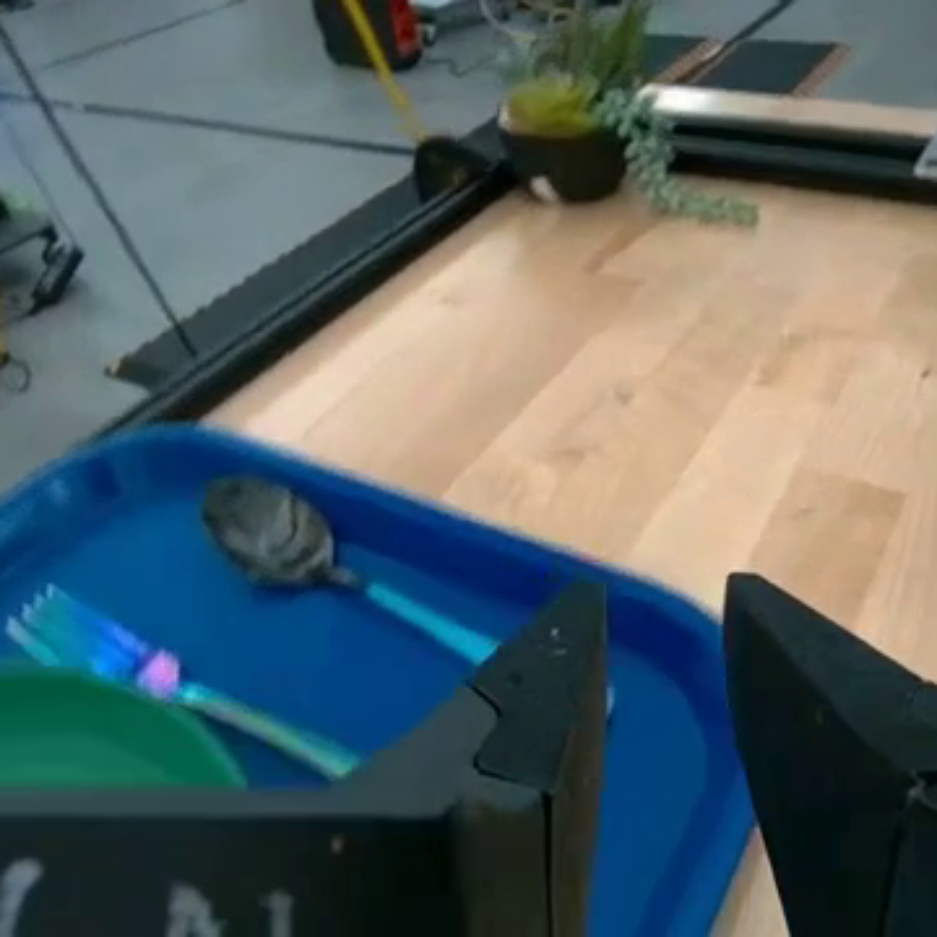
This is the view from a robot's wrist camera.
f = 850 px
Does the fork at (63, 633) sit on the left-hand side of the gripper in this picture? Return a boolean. True
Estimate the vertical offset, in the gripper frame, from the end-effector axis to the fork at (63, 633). 4.4 in down
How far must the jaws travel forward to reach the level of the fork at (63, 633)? 7.3 in
